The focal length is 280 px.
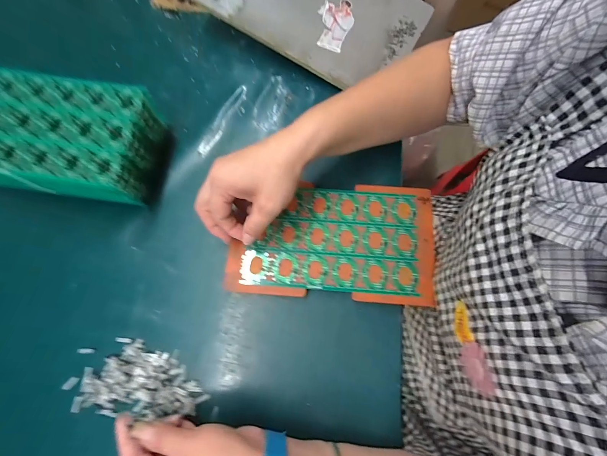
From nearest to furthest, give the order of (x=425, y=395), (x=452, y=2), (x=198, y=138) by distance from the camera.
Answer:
(x=425, y=395) < (x=198, y=138) < (x=452, y=2)

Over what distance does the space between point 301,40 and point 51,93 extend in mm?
308

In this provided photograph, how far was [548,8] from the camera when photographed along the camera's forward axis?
0.214 metres

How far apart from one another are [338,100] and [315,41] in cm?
18.5

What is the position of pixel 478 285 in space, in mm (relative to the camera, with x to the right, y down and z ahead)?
(138, 46, 224)

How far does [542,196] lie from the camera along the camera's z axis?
7.63 inches

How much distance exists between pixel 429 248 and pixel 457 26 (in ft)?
5.025

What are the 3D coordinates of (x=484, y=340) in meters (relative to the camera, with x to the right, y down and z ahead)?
(0.143, 0.088, 0.223)

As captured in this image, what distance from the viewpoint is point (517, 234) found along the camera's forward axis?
0.633 ft

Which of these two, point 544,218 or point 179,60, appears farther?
point 179,60

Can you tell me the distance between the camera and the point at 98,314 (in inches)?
12.84

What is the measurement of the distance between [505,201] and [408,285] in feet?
0.461

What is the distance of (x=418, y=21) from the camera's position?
1.381 feet

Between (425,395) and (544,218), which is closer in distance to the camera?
(544,218)

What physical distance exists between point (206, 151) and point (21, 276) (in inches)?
11.26

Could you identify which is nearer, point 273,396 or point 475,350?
point 475,350

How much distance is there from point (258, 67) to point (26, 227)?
387 millimetres

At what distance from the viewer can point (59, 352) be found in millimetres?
319

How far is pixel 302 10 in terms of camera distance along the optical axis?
40.2 centimetres

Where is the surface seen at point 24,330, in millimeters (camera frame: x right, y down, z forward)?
(-339, 125, 343)

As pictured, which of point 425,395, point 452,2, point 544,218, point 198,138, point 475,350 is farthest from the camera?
point 452,2

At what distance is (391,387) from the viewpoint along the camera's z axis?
0.301m

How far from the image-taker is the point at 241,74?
16.32 inches
